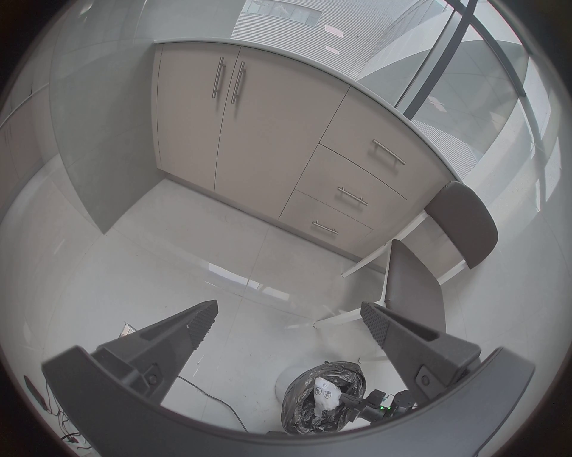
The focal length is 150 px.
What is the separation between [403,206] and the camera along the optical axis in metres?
0.581

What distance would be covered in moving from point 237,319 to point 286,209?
54.5 cm

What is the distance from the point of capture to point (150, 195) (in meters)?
0.708

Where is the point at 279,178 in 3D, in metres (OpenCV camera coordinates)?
(-0.029, -0.215, 0.631)

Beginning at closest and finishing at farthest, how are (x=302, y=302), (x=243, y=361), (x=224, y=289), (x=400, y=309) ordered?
(x=400, y=309)
(x=243, y=361)
(x=224, y=289)
(x=302, y=302)

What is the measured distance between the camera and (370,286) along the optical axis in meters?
0.932

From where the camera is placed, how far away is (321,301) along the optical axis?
74.3 cm

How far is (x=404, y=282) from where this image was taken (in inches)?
15.66

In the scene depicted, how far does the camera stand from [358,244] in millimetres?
825

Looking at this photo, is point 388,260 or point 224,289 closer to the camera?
point 388,260

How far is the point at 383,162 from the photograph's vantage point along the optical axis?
482 mm

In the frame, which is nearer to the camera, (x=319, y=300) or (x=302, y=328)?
(x=302, y=328)

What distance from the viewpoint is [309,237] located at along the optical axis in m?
0.944

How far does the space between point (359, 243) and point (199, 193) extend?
99.2cm

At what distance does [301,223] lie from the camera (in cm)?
79.7

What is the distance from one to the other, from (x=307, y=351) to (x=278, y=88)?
1.013m

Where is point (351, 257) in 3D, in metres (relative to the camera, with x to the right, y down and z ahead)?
(0.444, 0.194, 0.989)

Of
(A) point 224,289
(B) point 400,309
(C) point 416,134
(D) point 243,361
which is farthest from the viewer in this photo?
(A) point 224,289

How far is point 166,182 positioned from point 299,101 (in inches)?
35.70

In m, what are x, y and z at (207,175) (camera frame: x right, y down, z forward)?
(-0.396, -0.265, 0.693)

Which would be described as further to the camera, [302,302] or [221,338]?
[302,302]

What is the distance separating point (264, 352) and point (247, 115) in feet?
2.967

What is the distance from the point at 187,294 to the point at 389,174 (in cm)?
93.2
